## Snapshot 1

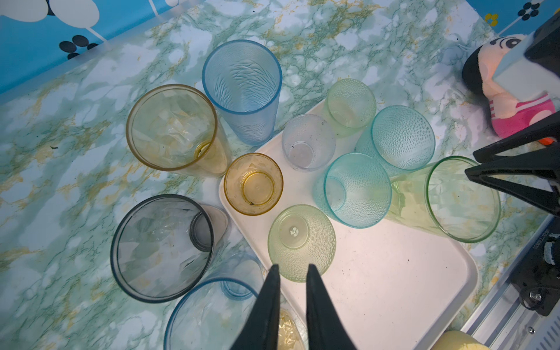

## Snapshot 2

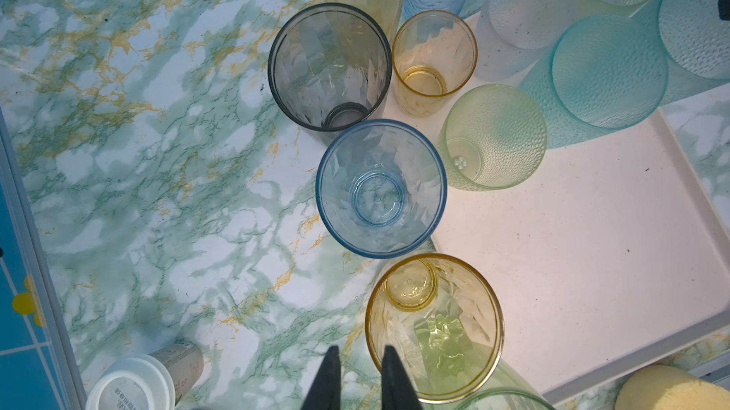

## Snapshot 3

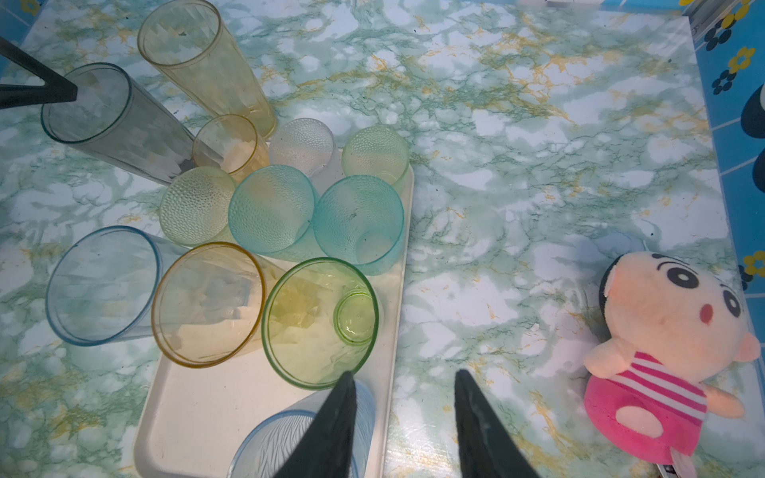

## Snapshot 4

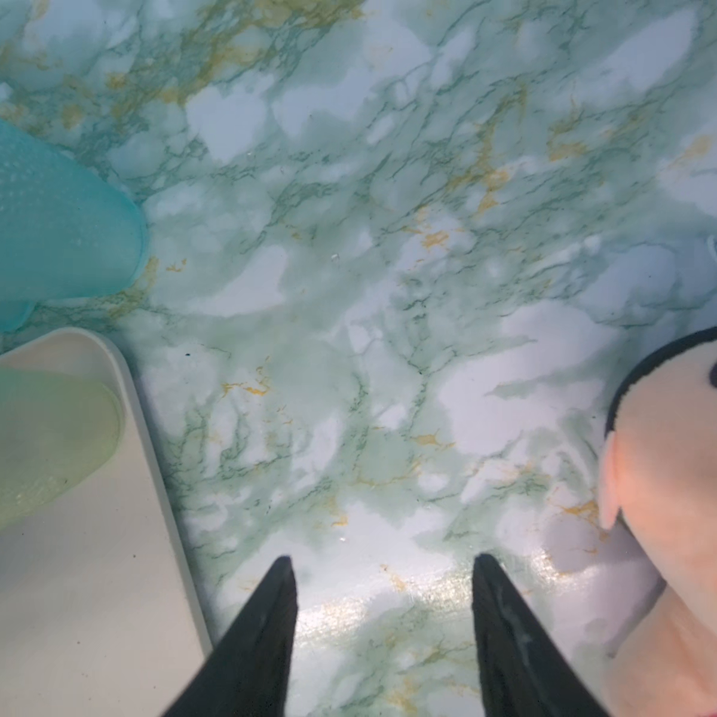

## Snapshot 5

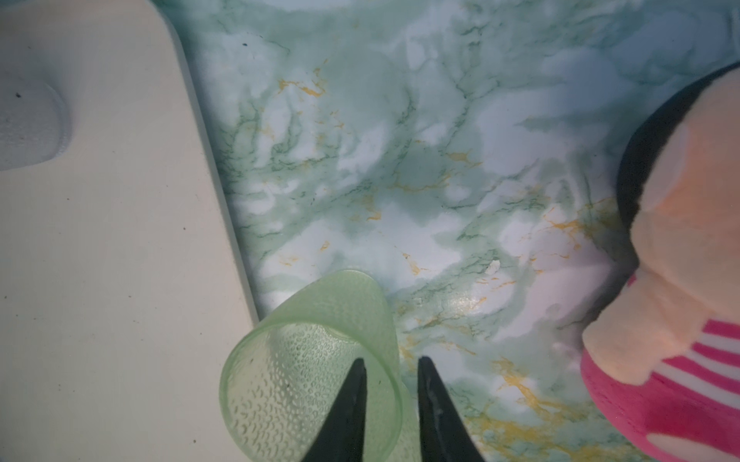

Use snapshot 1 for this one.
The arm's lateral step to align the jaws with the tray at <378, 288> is 138 mm right.
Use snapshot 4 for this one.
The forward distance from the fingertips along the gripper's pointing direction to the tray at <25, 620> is 93 mm.
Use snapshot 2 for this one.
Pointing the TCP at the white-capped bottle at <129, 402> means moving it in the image down.
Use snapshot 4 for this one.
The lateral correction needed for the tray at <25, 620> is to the left.
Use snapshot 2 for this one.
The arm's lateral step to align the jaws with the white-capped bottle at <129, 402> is 206 mm left.
